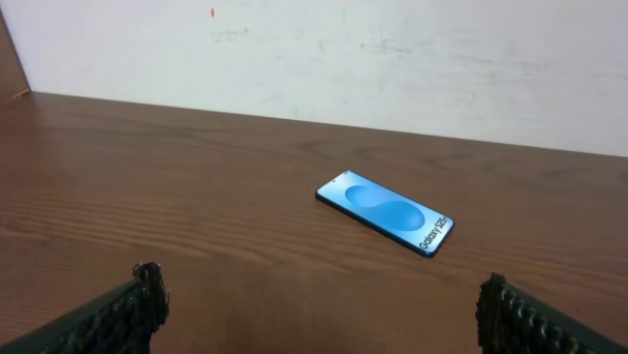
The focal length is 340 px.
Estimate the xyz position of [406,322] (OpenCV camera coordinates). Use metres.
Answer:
(0.077, 0.120, 0.275)

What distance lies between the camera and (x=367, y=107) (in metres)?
0.579

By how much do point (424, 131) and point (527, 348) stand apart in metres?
0.558

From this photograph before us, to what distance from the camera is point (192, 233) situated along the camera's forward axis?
34.0 cm

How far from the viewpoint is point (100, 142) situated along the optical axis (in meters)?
0.479

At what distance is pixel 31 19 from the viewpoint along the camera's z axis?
53.9 cm

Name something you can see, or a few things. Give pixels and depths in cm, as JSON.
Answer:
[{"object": "pale wall", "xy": [318, 55], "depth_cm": 54.0}]

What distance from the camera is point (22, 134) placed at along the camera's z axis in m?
0.479

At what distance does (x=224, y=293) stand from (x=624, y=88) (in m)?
0.691

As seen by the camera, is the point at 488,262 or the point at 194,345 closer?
the point at 194,345

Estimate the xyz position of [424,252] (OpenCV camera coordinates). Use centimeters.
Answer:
(11.3, 7.7, 34.0)

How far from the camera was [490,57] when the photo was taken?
1.726 ft

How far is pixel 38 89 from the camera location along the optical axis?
60.2 centimetres

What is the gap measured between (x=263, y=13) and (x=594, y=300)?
543 millimetres

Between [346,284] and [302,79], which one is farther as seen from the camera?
[302,79]

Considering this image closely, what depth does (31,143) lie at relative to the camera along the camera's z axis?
46.0cm

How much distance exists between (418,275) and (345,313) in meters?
0.087
